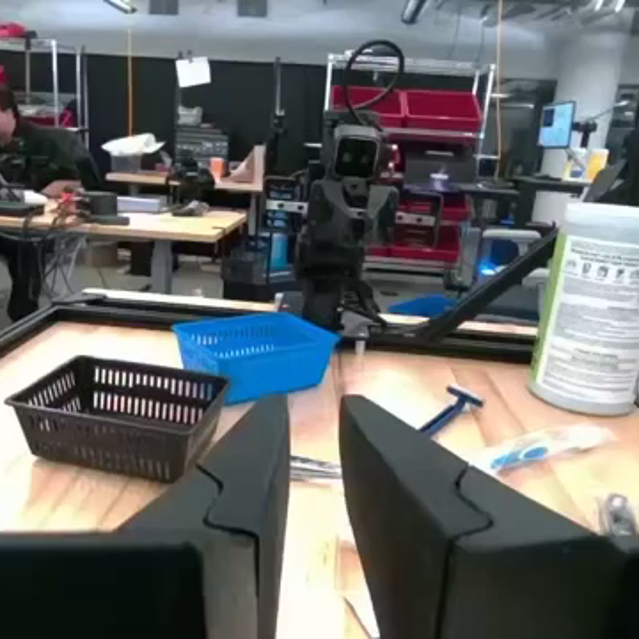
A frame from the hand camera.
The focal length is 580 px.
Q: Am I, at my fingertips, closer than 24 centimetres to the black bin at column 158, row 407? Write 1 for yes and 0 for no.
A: 0
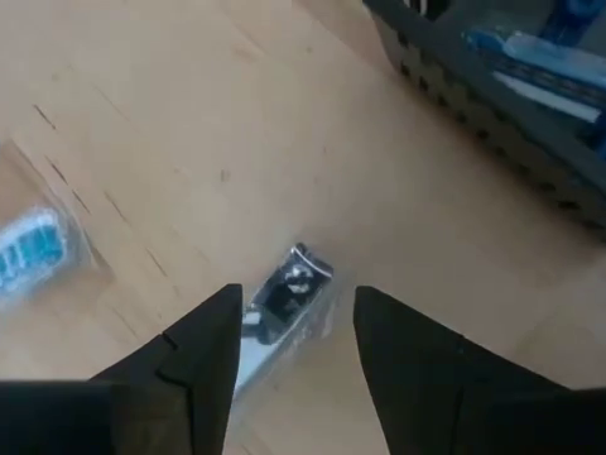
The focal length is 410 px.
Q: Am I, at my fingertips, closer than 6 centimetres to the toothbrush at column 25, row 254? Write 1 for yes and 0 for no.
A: 0
